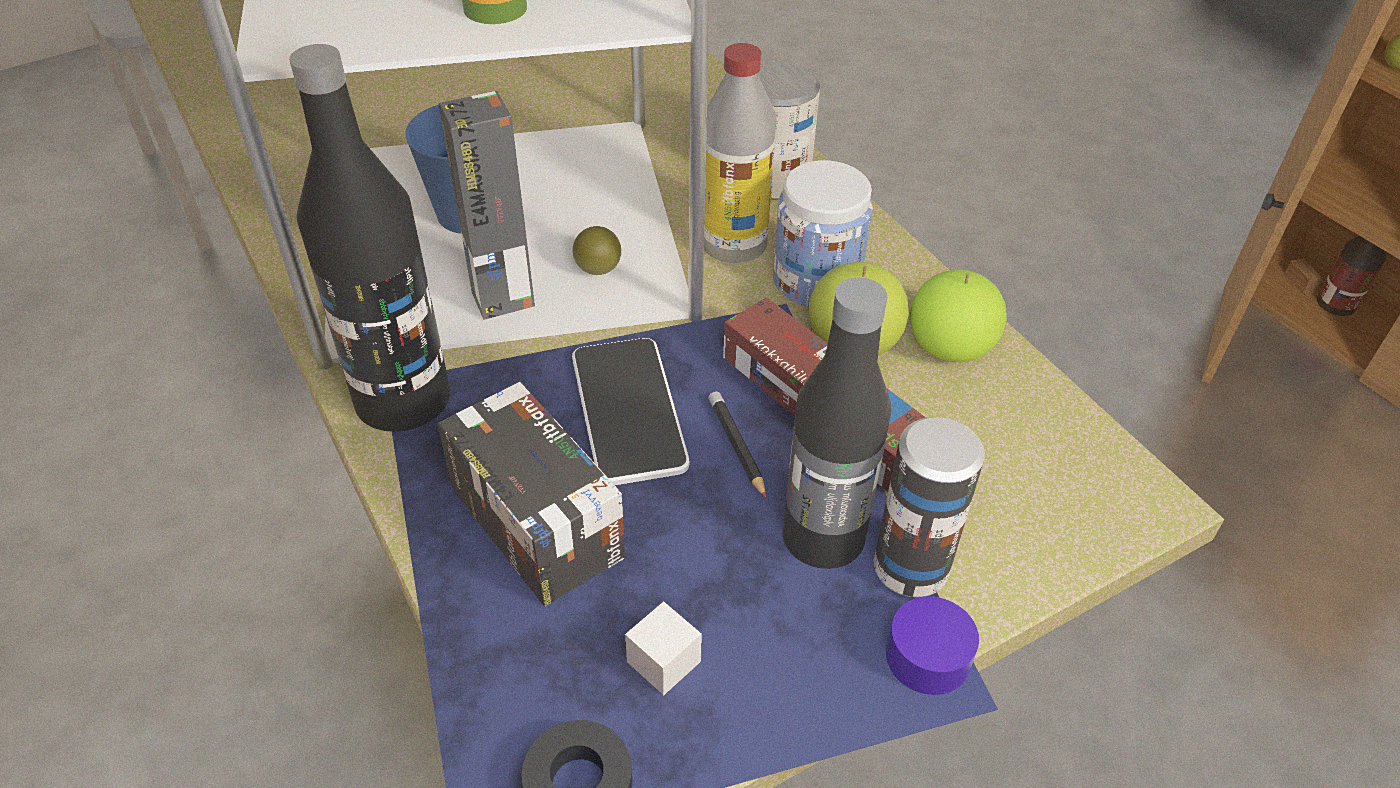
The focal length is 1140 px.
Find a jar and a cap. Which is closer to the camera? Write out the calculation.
Jar: pixel (819, 225), depth ≈ 92.2 cm
Cap: pixel (932, 645), depth ≈ 72.5 cm
Compare the depths: 72.5 < 92.2
Answer: cap
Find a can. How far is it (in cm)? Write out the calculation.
Position in the image: (927, 505)
Edges: (887, 497), (966, 517)
Size in pixels = √((966 - 887)² + (517 - 497)²) = 81 px
Physical size ≈ 5.1 cm
Depth = focal length × physical size / size in pixels = 1140 × 5.1 / 81 = 71.8 cm
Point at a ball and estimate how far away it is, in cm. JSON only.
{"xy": [597, 250], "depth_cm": 97.4}
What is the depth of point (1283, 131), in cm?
255.3
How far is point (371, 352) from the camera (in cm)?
81.9
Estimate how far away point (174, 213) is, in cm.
229.5
